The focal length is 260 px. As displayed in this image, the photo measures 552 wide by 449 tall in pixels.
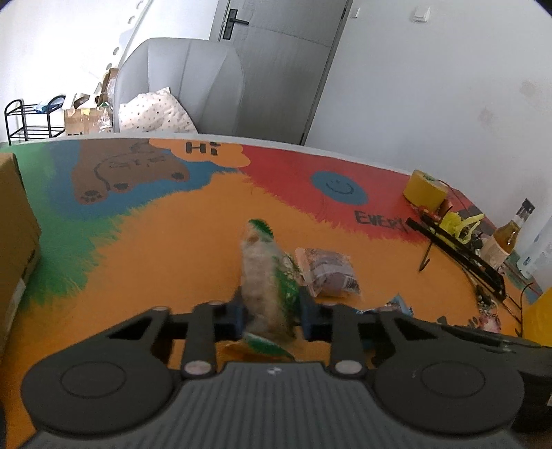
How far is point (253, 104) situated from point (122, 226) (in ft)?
5.73

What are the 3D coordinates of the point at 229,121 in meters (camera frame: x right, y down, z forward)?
(-0.152, -0.373, 0.812)

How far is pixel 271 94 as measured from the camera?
1.68 m

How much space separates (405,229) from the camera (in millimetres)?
348

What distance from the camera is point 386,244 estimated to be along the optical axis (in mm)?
304

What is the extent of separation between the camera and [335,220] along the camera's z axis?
0.32 metres

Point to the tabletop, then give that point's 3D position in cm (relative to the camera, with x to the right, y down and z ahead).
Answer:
[166, 242], at (-9.8, 1.0, 22.1)

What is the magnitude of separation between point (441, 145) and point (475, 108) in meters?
0.21

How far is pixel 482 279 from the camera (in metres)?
0.30

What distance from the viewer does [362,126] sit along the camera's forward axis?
1.26 meters

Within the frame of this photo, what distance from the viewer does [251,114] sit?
1.76 m

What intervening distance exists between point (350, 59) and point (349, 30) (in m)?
0.27

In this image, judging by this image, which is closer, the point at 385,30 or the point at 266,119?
the point at 385,30

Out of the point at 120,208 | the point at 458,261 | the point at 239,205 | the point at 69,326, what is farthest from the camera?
the point at 458,261

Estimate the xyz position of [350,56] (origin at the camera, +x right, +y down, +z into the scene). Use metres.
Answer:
(0.493, -1.121, 1.312)

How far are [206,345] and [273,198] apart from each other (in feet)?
0.84

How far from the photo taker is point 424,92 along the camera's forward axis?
0.81m

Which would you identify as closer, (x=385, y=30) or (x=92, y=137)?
(x=92, y=137)
